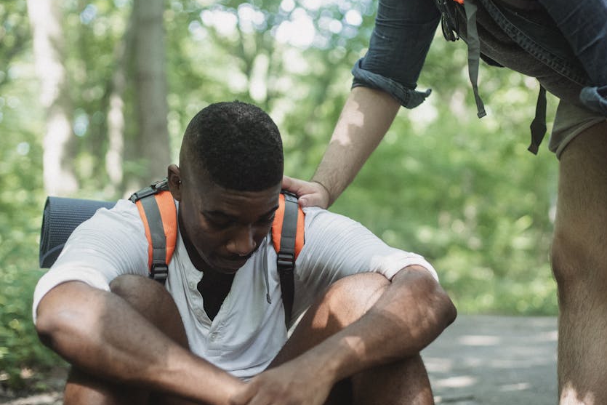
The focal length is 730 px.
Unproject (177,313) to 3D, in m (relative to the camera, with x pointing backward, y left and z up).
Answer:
(-2.27, 0.39, -0.35)

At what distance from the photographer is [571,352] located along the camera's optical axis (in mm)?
2452

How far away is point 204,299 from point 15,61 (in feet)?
65.5

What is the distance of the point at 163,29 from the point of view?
1039 centimetres

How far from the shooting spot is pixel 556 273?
256 centimetres

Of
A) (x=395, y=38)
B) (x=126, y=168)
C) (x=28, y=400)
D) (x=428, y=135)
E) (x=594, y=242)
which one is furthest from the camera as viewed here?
(x=428, y=135)

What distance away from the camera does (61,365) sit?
5.53 meters

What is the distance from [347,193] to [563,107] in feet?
43.4

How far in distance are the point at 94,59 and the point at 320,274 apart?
64.4ft

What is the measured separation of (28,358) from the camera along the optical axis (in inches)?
210

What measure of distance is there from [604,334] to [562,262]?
0.28m

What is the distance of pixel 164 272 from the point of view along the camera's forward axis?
8.13ft

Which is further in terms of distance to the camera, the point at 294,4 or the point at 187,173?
the point at 294,4

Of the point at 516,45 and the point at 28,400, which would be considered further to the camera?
the point at 28,400

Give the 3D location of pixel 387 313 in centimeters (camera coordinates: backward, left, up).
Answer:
(-214, -25, -33)

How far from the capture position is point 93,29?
70.0 feet

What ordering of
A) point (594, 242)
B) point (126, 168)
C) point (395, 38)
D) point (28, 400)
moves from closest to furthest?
point (594, 242)
point (395, 38)
point (28, 400)
point (126, 168)

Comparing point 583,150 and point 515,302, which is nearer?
point 583,150

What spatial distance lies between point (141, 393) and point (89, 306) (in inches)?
11.8

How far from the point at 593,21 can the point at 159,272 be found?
156 cm

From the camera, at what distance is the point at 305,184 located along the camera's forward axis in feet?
9.25

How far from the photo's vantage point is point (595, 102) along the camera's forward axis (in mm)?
2053

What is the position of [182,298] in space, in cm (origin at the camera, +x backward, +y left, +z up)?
(-251, 41, -33)
